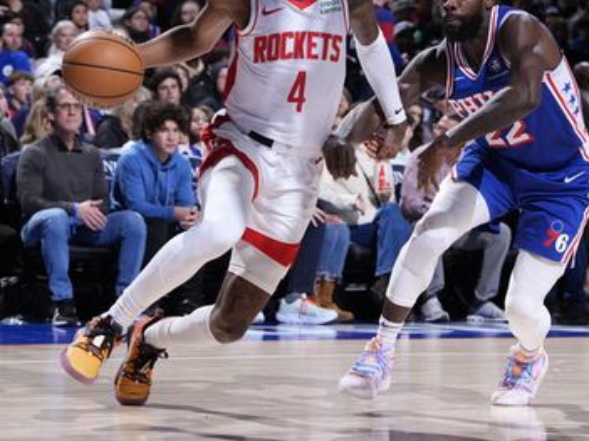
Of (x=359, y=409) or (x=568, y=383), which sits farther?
(x=568, y=383)

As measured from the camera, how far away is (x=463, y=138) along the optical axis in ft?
21.0

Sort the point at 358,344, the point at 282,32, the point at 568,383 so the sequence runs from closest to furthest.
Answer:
the point at 282,32 → the point at 568,383 → the point at 358,344

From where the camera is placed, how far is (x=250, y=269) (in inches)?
242

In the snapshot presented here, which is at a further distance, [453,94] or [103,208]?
[103,208]

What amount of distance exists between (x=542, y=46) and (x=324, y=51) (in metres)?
1.07

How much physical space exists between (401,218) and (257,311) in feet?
17.4

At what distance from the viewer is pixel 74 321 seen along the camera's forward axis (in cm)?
1040

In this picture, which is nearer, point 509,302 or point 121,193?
point 509,302

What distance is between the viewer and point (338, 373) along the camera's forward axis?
7.98 m

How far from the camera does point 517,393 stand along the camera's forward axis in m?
6.80

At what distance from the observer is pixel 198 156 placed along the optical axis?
11.3 meters

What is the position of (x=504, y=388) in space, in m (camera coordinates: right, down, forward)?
(0.85, 0.68, 6.84)

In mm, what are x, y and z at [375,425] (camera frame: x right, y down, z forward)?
(288, 730, 6063)

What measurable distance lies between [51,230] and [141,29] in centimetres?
354

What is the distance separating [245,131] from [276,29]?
390 mm

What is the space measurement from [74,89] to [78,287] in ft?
16.2

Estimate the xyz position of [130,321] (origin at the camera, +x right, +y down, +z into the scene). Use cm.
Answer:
(-60, 37, 620)

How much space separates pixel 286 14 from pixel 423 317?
18.8ft

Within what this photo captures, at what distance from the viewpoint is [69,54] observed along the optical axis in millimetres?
6077

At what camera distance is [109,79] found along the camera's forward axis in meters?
6.02

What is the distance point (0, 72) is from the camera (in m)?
12.3

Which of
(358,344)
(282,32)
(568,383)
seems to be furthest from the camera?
(358,344)
